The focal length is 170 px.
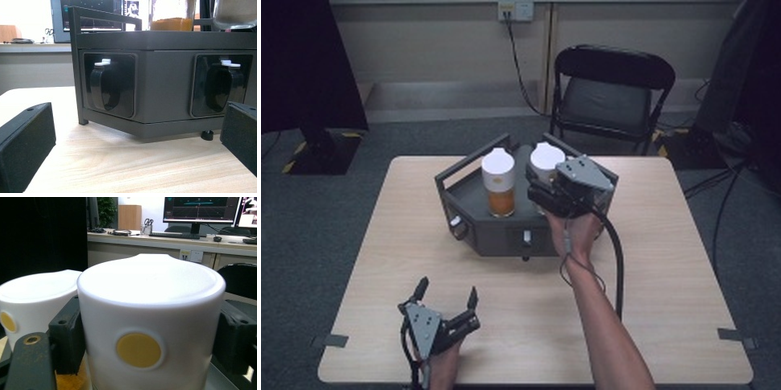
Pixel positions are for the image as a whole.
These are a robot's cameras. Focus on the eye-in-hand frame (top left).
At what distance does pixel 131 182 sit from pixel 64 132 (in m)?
0.14

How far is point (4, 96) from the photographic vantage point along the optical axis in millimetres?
414

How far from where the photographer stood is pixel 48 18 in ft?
10.50

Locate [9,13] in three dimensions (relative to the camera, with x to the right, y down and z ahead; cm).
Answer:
(-225.7, -155.9, 317.8)

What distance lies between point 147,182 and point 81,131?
0.13 metres

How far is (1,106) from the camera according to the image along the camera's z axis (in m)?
0.35

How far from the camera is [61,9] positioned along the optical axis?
1.70 metres

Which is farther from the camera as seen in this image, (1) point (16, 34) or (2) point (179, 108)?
(1) point (16, 34)

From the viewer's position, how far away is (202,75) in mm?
213

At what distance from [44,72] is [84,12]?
140.0 cm

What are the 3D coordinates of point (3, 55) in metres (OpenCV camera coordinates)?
(-0.999, -0.325, 1.341)

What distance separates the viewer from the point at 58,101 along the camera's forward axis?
0.39 m

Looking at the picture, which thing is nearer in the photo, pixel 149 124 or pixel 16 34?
pixel 149 124

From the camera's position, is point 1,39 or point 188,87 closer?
point 188,87

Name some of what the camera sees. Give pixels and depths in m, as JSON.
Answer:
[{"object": "tray", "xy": [167, 80], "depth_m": 0.205}]

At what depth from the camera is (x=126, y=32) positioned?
19.7cm

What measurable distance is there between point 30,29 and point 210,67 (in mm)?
3835

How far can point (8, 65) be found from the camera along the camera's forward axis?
1.37 m
